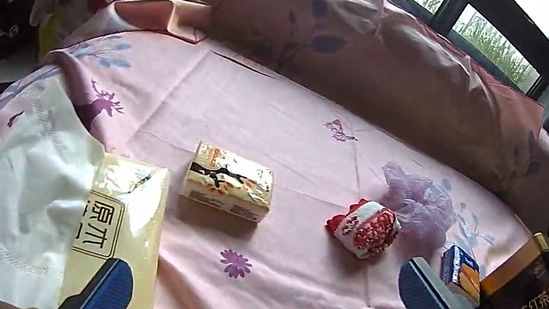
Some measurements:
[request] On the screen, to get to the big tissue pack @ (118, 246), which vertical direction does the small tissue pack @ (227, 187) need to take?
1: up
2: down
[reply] 2: down
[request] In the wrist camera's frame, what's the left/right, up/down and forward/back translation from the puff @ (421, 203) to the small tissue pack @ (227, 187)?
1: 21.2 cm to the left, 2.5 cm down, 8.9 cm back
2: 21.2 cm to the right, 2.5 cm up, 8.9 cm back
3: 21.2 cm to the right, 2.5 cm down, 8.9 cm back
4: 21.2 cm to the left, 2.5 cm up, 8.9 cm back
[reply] 4: 21.2 cm to the left, 2.5 cm up, 8.9 cm back
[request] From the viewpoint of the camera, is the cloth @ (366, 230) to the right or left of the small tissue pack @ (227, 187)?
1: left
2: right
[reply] 2: right
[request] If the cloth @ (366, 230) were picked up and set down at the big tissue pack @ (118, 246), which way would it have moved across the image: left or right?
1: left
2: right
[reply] 1: left
